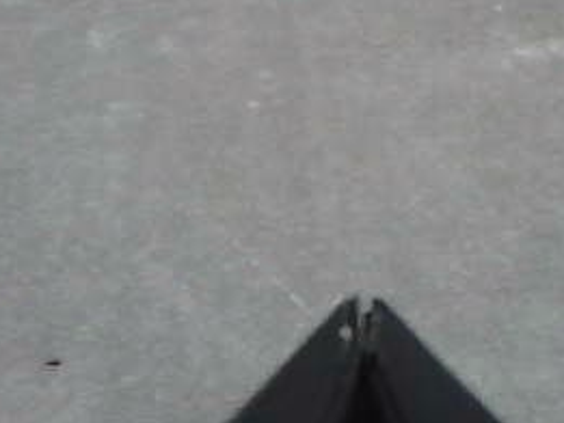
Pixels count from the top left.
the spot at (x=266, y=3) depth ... 0.457 meters
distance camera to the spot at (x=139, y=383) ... 0.276 meters
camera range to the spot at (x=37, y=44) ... 0.425 meters
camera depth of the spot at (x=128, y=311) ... 0.297 meters
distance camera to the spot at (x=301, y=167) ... 0.354 meters
